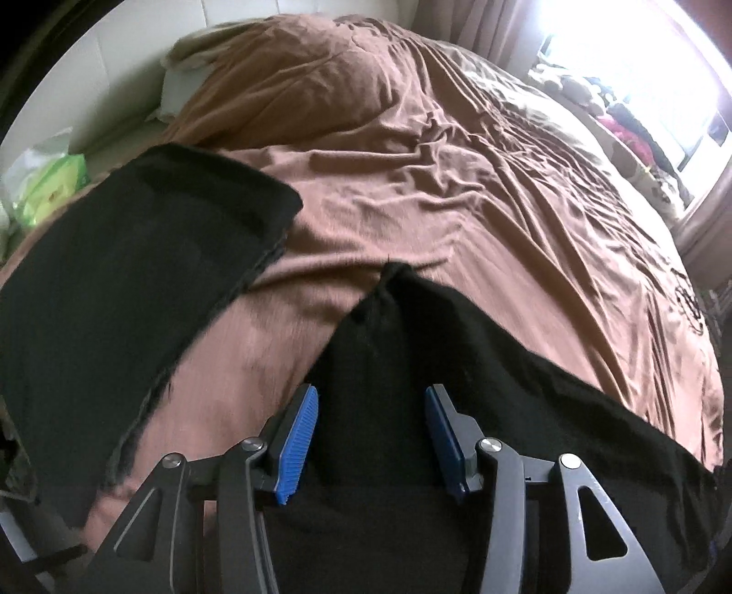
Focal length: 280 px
Give the depth of pixel (215, 360) relative to the camera. Around 6.3 in.
What depth does the camera see pixel (228, 462) at? Around 2.6 in.
Out of pixel (528, 289) and pixel (161, 230), which one is the farther away? Pixel (528, 289).
What's the front-to-back distance from pixel (489, 455) to pixel (346, 74), relative to the camera? Around 7.4 in.
Could you estimate how far pixel (295, 181) is from the camera? Around 10.1 in.
Straight-line distance, pixel (489, 455) to pixel (295, 181)? Around 11.1 in.
